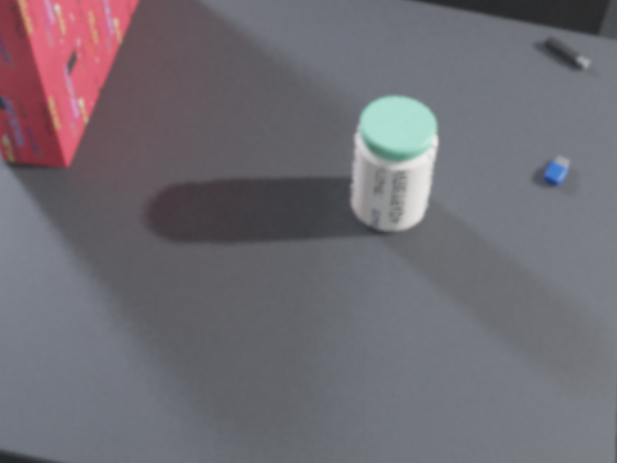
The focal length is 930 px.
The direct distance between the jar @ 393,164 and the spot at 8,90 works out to 318 mm.
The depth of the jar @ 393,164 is 739 mm.
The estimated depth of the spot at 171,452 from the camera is 698 mm.
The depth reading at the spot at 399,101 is 757 mm.
